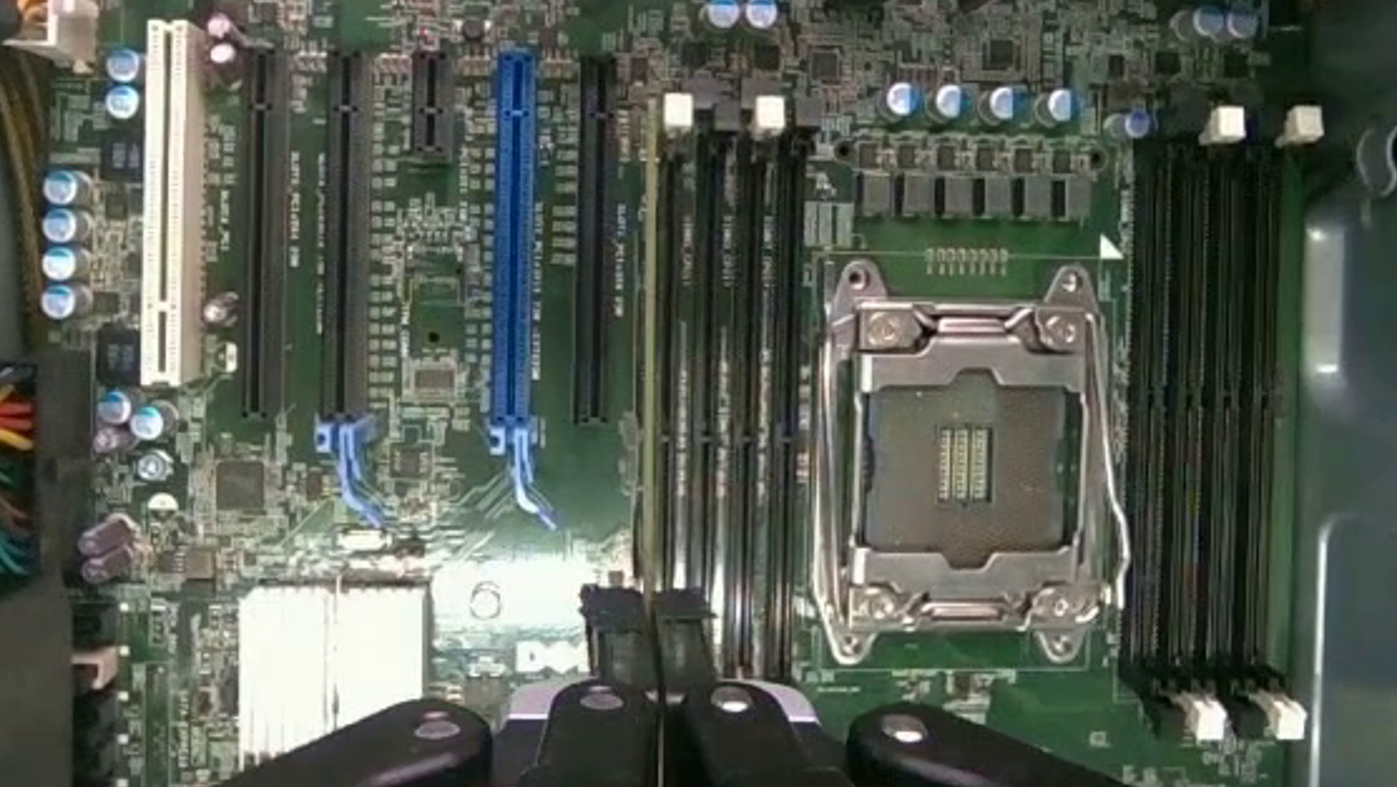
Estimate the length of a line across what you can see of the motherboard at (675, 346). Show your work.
True size ≈ 27.5 cm
Opposite edges: (57, 336), (1132, 355)
Apparent size = √((1132 − 57)² + (355 − 336)²) = 1075 px
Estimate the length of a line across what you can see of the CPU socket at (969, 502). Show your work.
True size ≈ 8.3 cm
Opposite edges: (969, 302), (969, 629)
Apparent size = 629 − 302 = 327 px
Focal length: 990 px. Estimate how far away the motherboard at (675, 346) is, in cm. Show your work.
Distance from the camera = focal length × true size / apparent size = 990 × 27.5 / 1075 = 25.3 cm
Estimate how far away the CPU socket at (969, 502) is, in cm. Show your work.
Distance from the camera = focal length × true size / apparent size = 990 × 8.3 / 327 = 25.1 cm
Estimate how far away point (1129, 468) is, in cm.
25.7
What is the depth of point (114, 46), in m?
0.24
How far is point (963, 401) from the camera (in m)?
0.25
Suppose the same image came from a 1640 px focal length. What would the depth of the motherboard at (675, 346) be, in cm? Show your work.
Distance from the camera = focal length × true size / apparent size = 1640 × 27.5 / 1075 = 42.0 cm
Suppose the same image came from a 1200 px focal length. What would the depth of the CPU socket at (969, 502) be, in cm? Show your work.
Distance from the camera = focal length × true size / apparent size = 1200 × 8.3 / 327 = 30.5 cm
